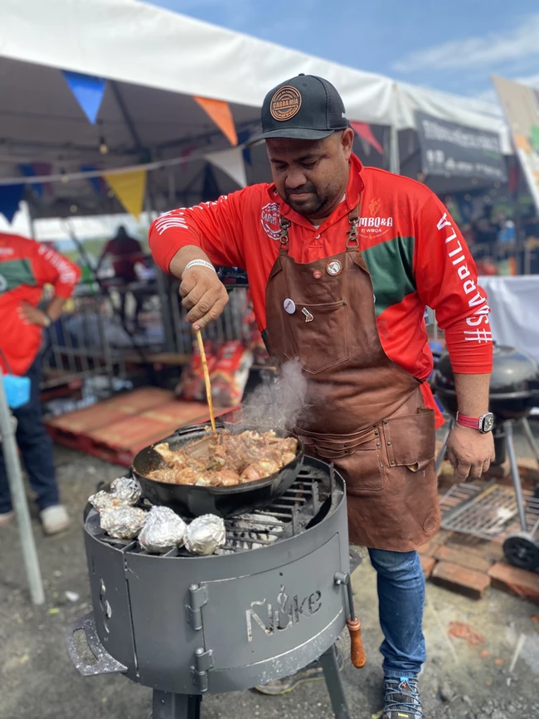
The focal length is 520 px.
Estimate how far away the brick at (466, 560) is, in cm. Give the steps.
Endpoints: (436, 551), (491, 565)
True size ≈ 34.8 cm
Size in the image = √((491 - 436)² + (565 - 551)²) = 57 px
Depth = focal length · true size / size in the image = 520 · 34.8 / 57 = 317.5 cm
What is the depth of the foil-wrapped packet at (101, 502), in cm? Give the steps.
Endpoints: (97, 492), (113, 508)
True size ≈ 8.0 cm
Size in the image = √((113 - 97)² + (508 - 492)²) = 23 px
Depth = focal length · true size / size in the image = 520 · 8.0 / 23 = 180.9 cm
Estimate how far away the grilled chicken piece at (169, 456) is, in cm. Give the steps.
Endpoints: (161, 443), (182, 467)
True size ≈ 12.4 cm
Size in the image = √((182 - 161)² + (467 - 443)²) = 32 px
Depth = focal length · true size / size in the image = 520 · 12.4 / 32 = 201.5 cm
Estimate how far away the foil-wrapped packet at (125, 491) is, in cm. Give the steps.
Endpoints: (109, 490), (141, 490)
True size ≈ 11.7 cm
Size in the image = 141 - 109 = 32 px
Depth = focal length · true size / size in the image = 520 · 11.7 / 32 = 190.1 cm
